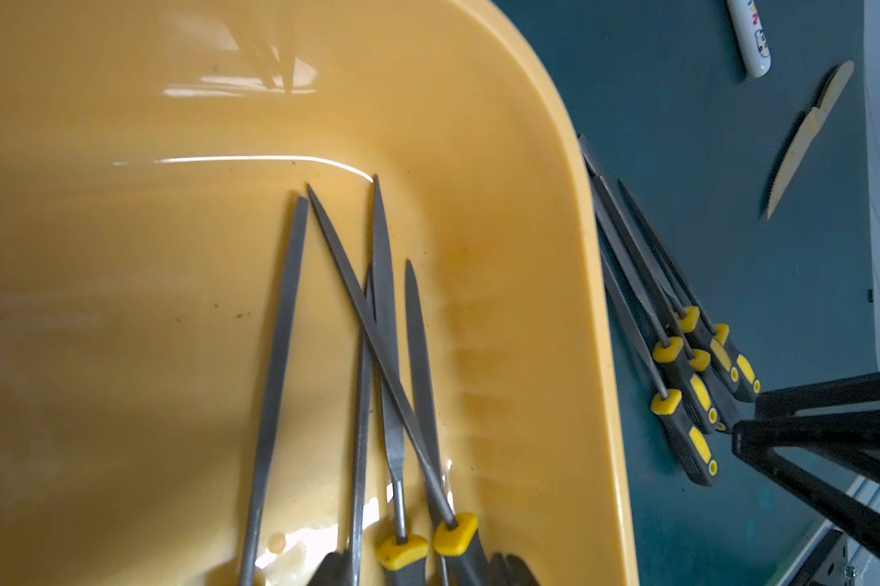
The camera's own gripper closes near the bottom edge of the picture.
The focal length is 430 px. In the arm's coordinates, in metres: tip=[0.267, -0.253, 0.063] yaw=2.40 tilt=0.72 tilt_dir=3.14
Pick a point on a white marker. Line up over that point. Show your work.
White marker: pixel (747, 23)
Where the gripper would land: (345, 507)
Offset right in the image: about 0.261 m
Offset up in the image: about 0.233 m
Image right, in the arm's axes = (cos(yaw), sin(yaw)) = (cos(2.40), sin(2.40)) = (-0.737, 0.675)
Image up, in the arm's axes = (-sin(yaw), cos(yaw)) = (-0.675, -0.737)
Move = offset right * image right + offset up * image up = 0.261 * (-0.737, 0.675) + 0.233 * (-0.675, -0.737) = (-0.350, 0.004) m
Target = tip + move = (0.267, -0.253) + (-0.350, 0.004) = (-0.083, -0.249) m
Length of the move = sqrt((-0.350)^2 + 0.004^2) = 0.350 m
Already lined up (within 0.02 m)? 0.350 >= 0.02, so no
